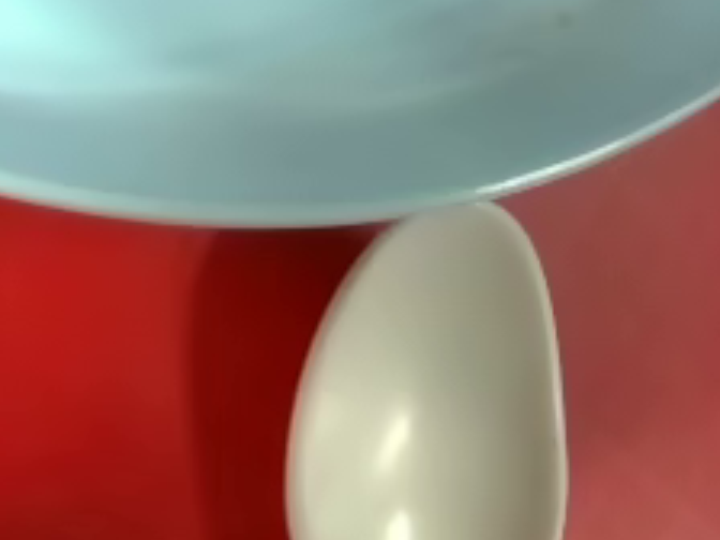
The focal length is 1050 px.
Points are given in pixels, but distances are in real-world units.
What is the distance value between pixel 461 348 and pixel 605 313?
3.0 centimetres

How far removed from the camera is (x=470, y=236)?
10.5cm

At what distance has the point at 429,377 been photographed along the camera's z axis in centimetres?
10.6

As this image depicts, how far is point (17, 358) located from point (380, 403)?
36 mm

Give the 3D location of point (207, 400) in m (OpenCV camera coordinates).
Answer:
(-0.016, 0.013, 0.106)

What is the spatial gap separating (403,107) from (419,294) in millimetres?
18

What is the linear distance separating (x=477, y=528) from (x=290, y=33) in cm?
5.4

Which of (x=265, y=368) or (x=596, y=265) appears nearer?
(x=265, y=368)

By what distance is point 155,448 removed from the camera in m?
0.104

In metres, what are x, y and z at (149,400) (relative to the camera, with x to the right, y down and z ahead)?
(-0.021, 0.013, 0.103)

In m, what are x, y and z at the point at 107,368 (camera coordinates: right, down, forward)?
(-0.025, 0.010, 0.101)

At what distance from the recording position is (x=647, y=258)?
13.3 centimetres

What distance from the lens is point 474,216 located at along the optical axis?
0.342 feet

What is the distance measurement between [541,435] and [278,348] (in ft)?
0.096

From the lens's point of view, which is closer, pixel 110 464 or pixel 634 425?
pixel 110 464

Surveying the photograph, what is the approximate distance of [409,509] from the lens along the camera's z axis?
0.108m

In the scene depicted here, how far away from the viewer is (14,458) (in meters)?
0.097

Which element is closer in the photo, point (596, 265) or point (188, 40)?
point (188, 40)

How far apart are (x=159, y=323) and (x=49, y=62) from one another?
0.028 metres

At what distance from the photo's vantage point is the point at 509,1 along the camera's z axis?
0.112 meters

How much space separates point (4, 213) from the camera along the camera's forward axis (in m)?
0.094
